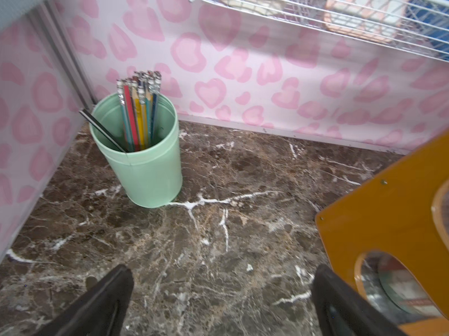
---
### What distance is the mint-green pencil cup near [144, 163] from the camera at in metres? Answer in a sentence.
The mint-green pencil cup near [144, 163] lies at roughly 0.222 meters from the camera.

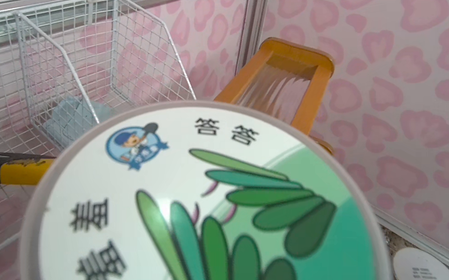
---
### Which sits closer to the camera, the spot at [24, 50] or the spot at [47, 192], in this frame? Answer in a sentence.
Between the spot at [24, 50] and the spot at [47, 192], the lens is nearest to the spot at [47, 192].

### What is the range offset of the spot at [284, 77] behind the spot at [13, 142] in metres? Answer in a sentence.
Taking the spot at [13, 142] as the reference, the spot at [284, 77] is farther away by 0.068 meters.

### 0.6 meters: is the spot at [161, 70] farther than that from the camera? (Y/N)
N.

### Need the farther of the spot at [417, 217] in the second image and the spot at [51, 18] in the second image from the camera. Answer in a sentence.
As for the spot at [417, 217] in the second image and the spot at [51, 18] in the second image, the farther away is the spot at [417, 217] in the second image.

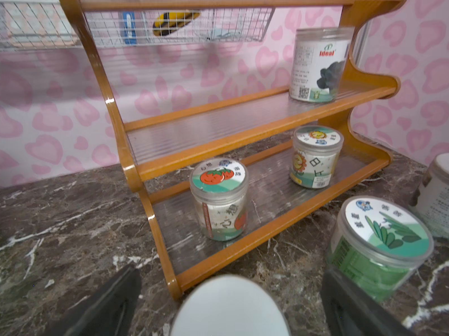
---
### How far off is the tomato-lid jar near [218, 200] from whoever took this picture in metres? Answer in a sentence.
The tomato-lid jar near [218, 200] has a depth from the camera of 0.237 meters.

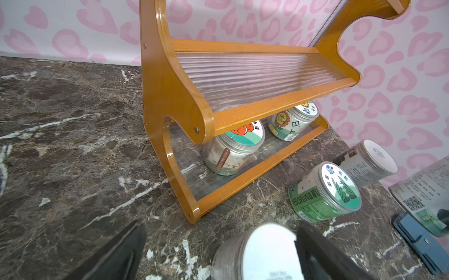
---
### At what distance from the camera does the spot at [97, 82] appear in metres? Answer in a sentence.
From where the picture was taken, the spot at [97, 82] is about 0.328 meters away.

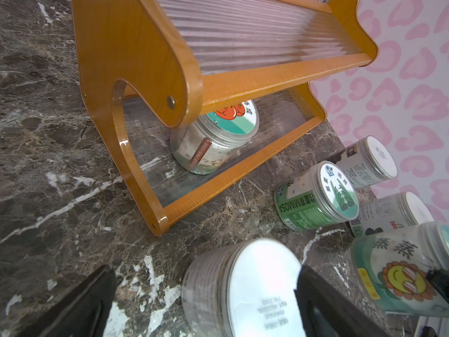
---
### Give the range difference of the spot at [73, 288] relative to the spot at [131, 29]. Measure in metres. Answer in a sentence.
The depth gap between the spot at [131, 29] and the farther spot at [73, 288] is 0.058 meters.

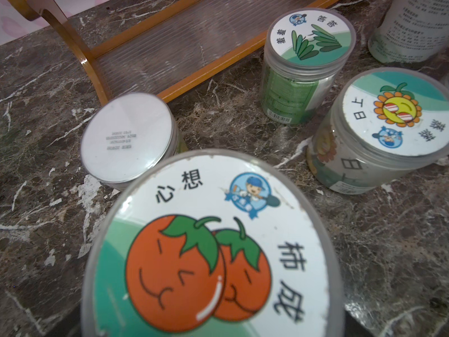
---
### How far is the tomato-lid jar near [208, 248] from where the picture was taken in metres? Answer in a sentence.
From where the picture was taken, the tomato-lid jar near [208, 248] is about 0.058 meters away.

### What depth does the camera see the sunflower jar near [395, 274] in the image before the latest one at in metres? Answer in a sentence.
The distance between the lens and the sunflower jar near [395, 274] in the image before the latest one is 0.227 meters.

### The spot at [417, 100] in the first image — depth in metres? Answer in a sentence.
Along the camera's viewing axis, the spot at [417, 100] in the first image is 0.417 meters out.

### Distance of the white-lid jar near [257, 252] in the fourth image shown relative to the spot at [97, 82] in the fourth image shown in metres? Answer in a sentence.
The white-lid jar near [257, 252] in the fourth image shown lies at a distance from the spot at [97, 82] in the fourth image shown of about 0.402 meters.

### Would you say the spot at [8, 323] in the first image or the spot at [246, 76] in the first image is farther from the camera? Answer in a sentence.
Between the spot at [8, 323] in the first image and the spot at [246, 76] in the first image, the one lying at greater depth is the spot at [246, 76] in the first image.

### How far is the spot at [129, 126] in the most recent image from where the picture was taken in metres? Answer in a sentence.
From where the picture was taken, the spot at [129, 126] in the most recent image is about 0.157 meters away.

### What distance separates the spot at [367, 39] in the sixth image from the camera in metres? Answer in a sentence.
The picture puts the spot at [367, 39] in the sixth image at a depth of 0.304 meters.

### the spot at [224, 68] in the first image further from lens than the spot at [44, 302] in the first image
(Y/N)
Y.

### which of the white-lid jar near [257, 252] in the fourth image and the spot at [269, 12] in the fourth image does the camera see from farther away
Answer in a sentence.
Of the white-lid jar near [257, 252] in the fourth image and the spot at [269, 12] in the fourth image, the one sitting further away is the spot at [269, 12] in the fourth image.

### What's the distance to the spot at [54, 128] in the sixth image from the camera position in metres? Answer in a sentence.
The estimated depth of the spot at [54, 128] in the sixth image from the camera is 0.292 meters.

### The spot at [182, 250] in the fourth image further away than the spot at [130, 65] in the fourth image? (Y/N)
N.

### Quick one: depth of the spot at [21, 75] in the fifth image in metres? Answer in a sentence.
As far as I can tell, the spot at [21, 75] in the fifth image is 0.198 meters from the camera.

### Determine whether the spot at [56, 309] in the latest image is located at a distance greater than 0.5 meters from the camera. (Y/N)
N.

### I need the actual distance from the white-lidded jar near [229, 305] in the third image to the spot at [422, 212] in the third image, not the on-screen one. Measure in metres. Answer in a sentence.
In the real scene, the white-lidded jar near [229, 305] in the third image and the spot at [422, 212] in the third image are separated by 0.333 meters, point to point.

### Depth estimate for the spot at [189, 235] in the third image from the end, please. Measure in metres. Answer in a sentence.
The range from the camera to the spot at [189, 235] in the third image from the end is 0.229 meters.

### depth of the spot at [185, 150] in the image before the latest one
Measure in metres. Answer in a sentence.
The camera is separated from the spot at [185, 150] in the image before the latest one by 0.224 meters.

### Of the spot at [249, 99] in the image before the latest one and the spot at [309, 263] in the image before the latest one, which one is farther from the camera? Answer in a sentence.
Ranking the spot at [309, 263] in the image before the latest one and the spot at [249, 99] in the image before the latest one by depth, the farther comes out as the spot at [309, 263] in the image before the latest one.

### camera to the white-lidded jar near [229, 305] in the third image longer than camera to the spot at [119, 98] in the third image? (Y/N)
N.

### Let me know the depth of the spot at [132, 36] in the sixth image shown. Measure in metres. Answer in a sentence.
The camera depth at the spot at [132, 36] in the sixth image shown is 0.333 meters.

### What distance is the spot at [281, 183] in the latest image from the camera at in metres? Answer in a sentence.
From the lens, the spot at [281, 183] in the latest image is about 0.069 meters away.

